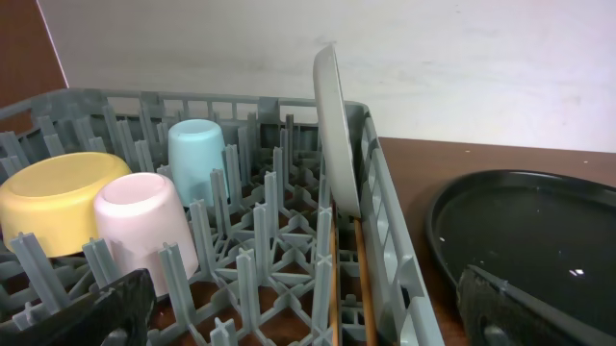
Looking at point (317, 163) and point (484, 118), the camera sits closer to point (317, 163).
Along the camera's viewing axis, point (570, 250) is 34.8 cm out.
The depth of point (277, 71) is 57.4 cm.
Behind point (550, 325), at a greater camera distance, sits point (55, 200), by 18.9 cm.
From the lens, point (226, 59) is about 57.1 cm away.
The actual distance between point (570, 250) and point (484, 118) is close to 30.4 cm.
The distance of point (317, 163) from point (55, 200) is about 31.9 cm.
